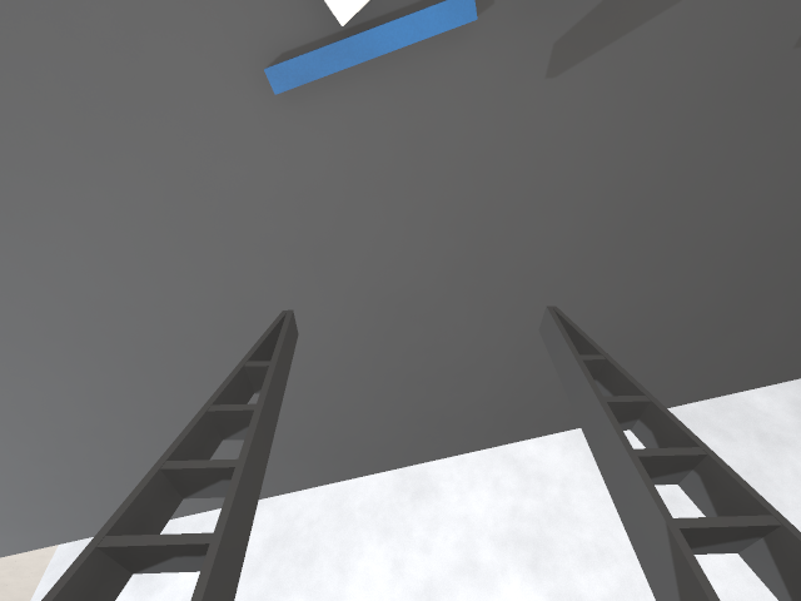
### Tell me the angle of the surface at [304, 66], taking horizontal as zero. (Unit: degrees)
0

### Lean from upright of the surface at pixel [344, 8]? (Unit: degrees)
90

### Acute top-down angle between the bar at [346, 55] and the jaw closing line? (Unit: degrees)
17

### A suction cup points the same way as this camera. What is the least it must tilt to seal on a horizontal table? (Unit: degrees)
37

